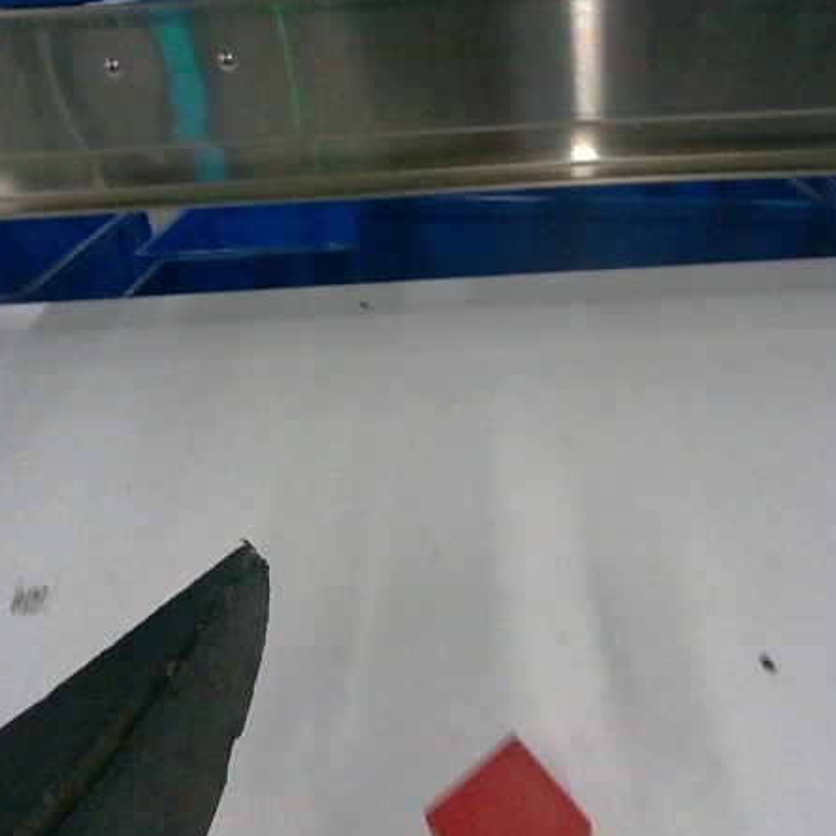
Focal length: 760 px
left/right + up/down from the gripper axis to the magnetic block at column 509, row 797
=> left by 0.010m; down by 0.130m
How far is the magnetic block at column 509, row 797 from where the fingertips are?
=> approx. 0.140m
